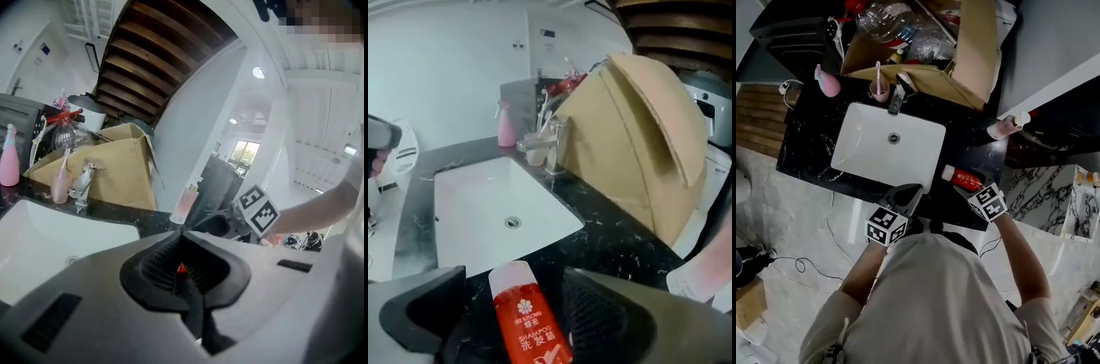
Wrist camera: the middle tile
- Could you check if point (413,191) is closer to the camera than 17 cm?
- Nope
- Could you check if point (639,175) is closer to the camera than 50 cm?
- Yep
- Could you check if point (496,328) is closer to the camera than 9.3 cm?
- Nope
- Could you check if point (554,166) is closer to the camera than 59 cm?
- Yep
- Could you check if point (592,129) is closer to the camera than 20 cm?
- Nope
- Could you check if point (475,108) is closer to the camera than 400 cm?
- Yep
